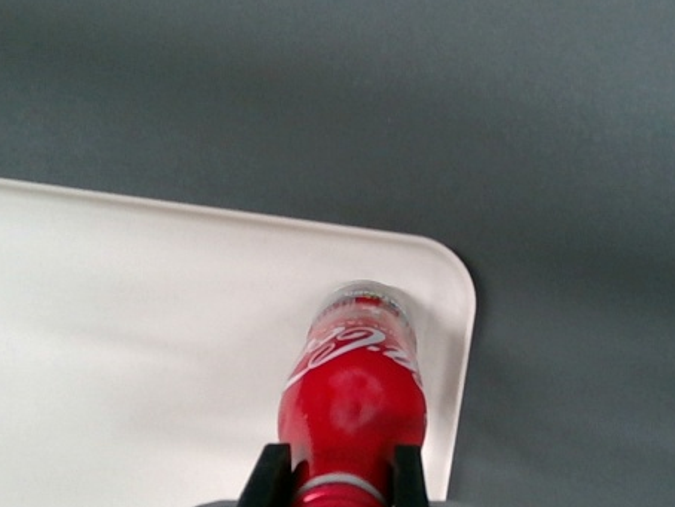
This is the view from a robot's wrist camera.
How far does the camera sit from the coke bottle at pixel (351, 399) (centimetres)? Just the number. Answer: 15.3
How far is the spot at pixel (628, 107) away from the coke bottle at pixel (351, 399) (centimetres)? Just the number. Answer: 23.7
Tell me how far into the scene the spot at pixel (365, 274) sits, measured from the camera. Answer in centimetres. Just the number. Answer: 31.1
